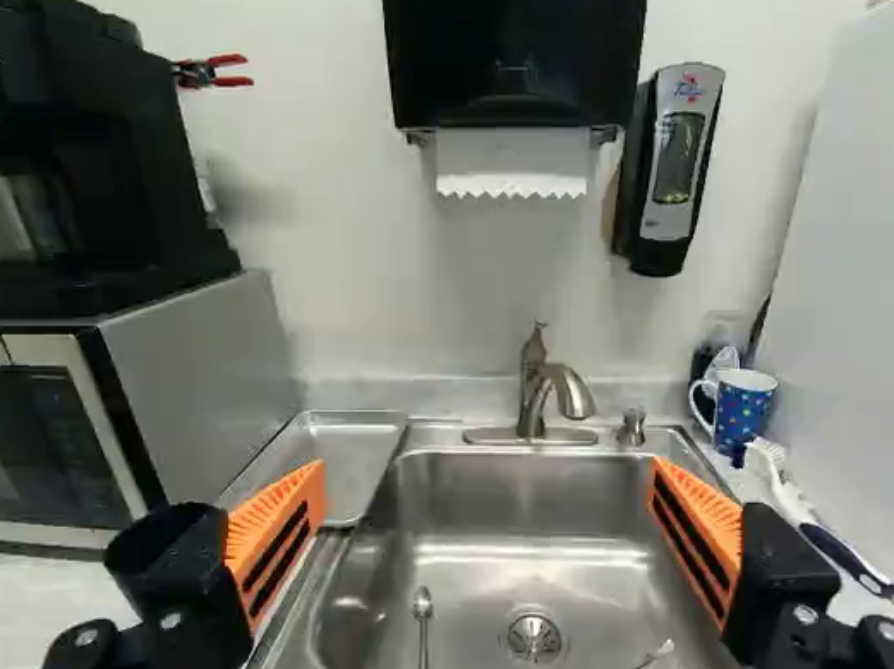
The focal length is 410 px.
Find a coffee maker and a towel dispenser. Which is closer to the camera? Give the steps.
Coffee maker: at (62, 210), depth ≈ 52.1 cm
Towel dispenser: at (500, 35), depth ≈ 45.6 cm
Comparison: 45.6 < 52.1
Closer to the camera: towel dispenser
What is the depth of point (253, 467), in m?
0.695
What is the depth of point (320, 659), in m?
0.435
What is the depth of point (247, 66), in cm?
66.0
